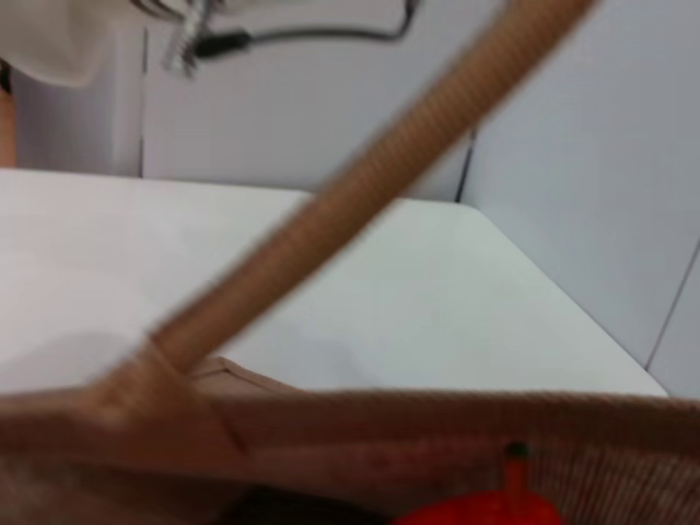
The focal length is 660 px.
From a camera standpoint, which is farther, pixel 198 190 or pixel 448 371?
pixel 198 190

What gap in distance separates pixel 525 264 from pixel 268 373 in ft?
1.150

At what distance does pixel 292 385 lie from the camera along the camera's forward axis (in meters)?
0.442

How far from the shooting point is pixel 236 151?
778mm

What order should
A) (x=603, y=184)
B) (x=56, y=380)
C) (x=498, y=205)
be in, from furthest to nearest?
(x=498, y=205) > (x=603, y=184) > (x=56, y=380)

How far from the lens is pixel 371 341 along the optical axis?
0.512 meters

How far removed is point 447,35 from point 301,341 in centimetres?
44.2

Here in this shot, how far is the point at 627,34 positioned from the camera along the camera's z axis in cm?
55.9

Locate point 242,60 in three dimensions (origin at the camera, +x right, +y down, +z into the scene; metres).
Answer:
(-0.126, -0.223, 0.731)

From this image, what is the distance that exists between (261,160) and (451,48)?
0.256 m

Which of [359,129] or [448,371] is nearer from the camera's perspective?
[448,371]

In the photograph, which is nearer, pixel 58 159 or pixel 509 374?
pixel 509 374

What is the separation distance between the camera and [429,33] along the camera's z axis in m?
0.759

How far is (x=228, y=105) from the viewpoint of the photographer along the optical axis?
75.0 centimetres

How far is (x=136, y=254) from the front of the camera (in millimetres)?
581

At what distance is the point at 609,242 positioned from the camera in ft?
1.900

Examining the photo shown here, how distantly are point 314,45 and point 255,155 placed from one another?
144 millimetres

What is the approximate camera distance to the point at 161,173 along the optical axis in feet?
2.513

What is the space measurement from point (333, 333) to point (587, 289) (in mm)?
249

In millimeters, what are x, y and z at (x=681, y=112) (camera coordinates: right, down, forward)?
(242, -113, 499)

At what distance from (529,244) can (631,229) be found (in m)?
0.161

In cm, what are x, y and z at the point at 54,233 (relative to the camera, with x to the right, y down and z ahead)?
(-26.8, -2.7, 59.0)

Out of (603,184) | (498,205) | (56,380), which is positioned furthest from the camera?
(498,205)
